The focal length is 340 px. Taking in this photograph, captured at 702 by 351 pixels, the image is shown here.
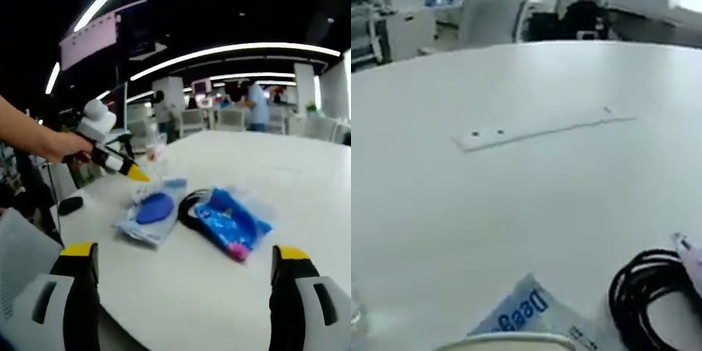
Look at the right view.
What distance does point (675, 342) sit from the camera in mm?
208

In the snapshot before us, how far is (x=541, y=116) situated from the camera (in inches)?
20.51

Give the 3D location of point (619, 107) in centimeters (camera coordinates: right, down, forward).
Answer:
(16.2, -12.5, 58.2)

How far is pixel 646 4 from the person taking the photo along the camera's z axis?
2.610m

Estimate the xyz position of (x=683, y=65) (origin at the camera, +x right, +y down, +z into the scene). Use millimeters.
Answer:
(510, -385, 1001)

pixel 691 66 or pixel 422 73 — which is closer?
pixel 422 73

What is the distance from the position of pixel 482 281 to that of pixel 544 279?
49 mm

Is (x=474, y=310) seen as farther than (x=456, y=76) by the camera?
No

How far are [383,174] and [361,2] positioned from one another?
5679 millimetres

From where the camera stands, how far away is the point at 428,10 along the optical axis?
106.08 inches

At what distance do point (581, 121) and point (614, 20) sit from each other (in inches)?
99.38

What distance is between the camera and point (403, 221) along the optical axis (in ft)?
1.011

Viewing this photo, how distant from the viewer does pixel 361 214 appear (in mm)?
316

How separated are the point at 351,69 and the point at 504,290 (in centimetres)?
297.9

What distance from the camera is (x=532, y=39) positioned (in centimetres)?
270.8

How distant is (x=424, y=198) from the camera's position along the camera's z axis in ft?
1.111

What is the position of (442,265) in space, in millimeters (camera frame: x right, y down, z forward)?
(-69, 72, 265)

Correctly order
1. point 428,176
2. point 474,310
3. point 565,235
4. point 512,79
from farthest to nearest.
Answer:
point 512,79 → point 428,176 → point 565,235 → point 474,310

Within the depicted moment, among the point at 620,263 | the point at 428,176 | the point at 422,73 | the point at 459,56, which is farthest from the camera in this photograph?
the point at 459,56

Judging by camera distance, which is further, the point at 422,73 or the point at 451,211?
the point at 422,73

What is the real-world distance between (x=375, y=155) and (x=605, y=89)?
0.455 m

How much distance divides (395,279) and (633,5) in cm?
318.7

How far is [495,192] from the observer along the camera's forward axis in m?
0.350
